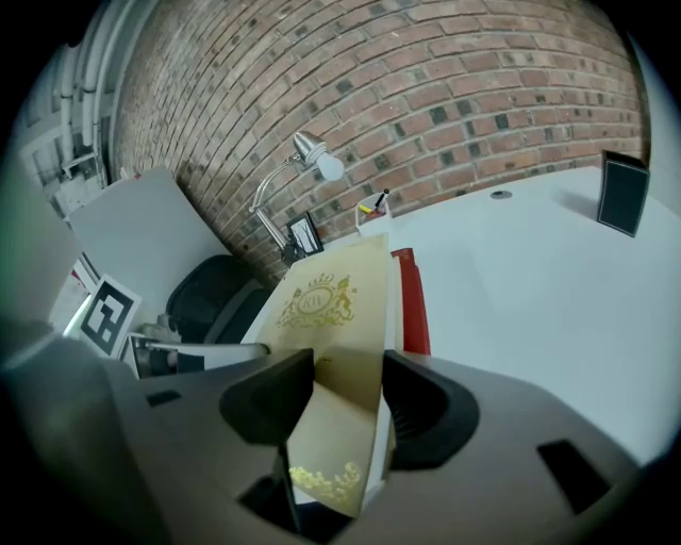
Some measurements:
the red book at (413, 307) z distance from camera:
16.4 centimetres
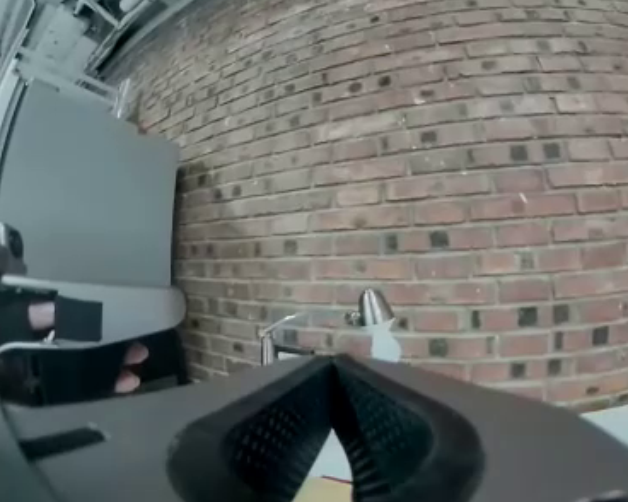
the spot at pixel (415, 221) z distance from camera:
52.6 centimetres
